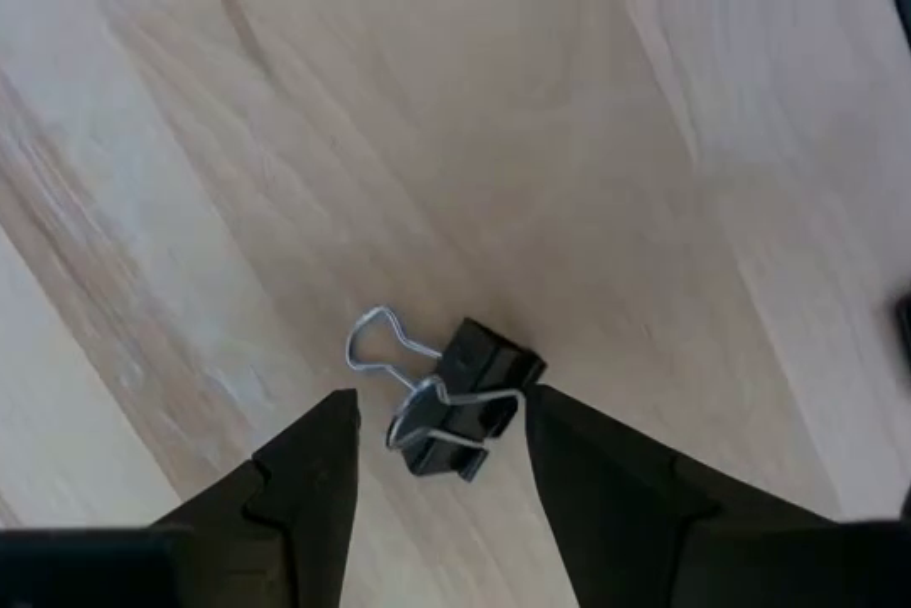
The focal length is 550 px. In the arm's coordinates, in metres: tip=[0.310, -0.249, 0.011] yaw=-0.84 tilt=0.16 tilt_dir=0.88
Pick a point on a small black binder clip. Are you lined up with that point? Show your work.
Small black binder clip: pixel (466, 406)
Going straight down, the gripper lands at: (435, 390)
Offset right in the image ≈ 0.007 m
Offset up in the image ≈ -0.004 m
Image right, in the arm's axes = (cos(yaw), sin(yaw)) = (cos(-0.84), sin(-0.84)) = (0.667, -0.745)
Image up, in the arm's axes = (-sin(yaw), cos(yaw)) = (0.745, 0.667)
Move = offset right × image right + offset up × image up = 0.007 × (0.667, -0.745) + (-0.004) × (0.745, 0.667) = (0.002, -0.008) m
New position = tip + move = (0.310, -0.249) + (0.002, -0.008) = (0.312, -0.257) m
Length of the move = √(0.002² + (-0.008)²) = 0.008 m
Lined up (within 0.02 m)? 0.008 < 0.02, so yes
